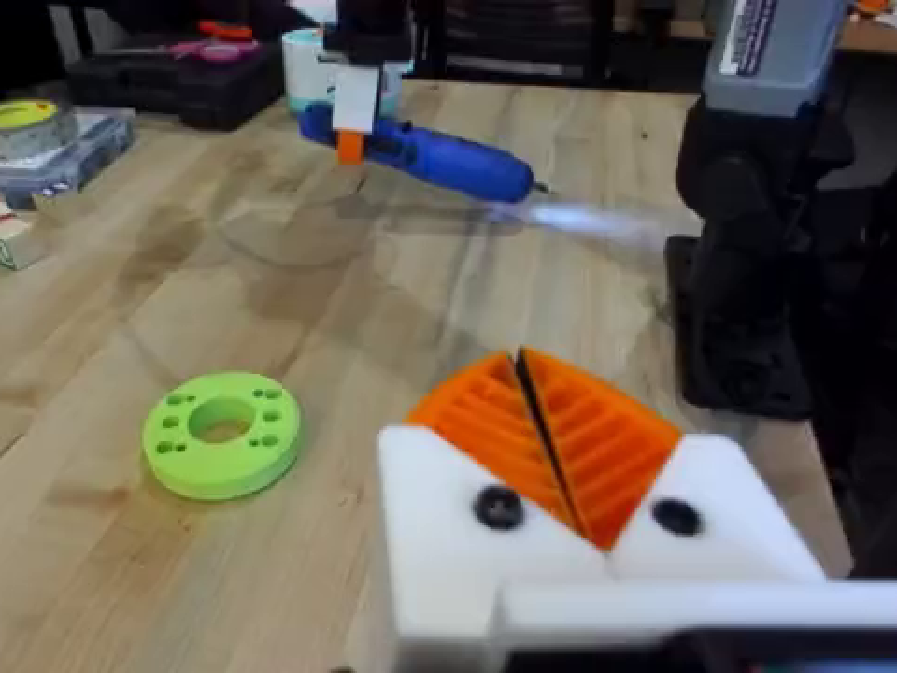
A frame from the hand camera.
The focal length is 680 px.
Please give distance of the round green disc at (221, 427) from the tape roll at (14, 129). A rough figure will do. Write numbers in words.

Seventeen inches

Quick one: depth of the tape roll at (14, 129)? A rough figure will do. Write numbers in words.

Twenty-six inches

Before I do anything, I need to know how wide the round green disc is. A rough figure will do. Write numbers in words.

Three inches

